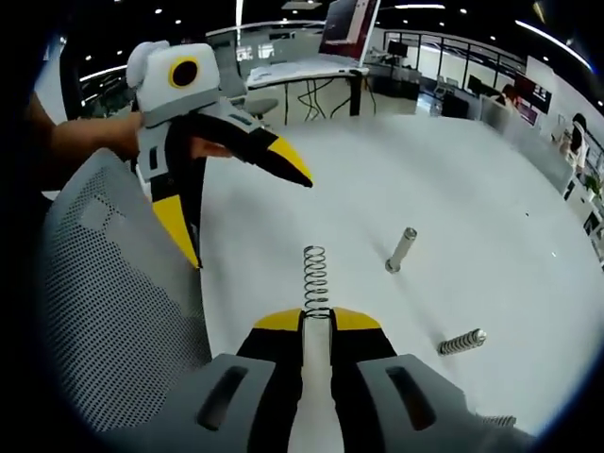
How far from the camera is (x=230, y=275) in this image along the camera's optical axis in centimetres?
19.7

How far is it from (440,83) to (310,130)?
5.94 metres

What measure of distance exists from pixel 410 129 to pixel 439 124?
8.43 inches

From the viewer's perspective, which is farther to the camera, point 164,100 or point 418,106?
point 418,106

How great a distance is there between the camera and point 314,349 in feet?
0.48

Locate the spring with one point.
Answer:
(315, 279)

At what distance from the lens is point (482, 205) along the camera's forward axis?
0.26m

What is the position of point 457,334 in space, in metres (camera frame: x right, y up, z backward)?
(0.148, -0.114, -0.137)

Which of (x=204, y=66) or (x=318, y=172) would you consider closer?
(x=204, y=66)

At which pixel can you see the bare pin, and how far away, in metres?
(402, 249), 0.166 metres

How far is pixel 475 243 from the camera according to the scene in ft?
0.68

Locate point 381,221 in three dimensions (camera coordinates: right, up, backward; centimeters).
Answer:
(9.0, 0.0, -24.2)

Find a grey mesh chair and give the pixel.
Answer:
[114,302]

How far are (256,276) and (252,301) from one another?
0.03 m

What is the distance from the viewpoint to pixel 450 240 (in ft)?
0.71

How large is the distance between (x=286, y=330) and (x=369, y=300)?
0.384ft

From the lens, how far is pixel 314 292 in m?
0.18

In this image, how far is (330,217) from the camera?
0.814ft

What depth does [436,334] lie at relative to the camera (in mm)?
142

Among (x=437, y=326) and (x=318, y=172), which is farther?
(x=318, y=172)
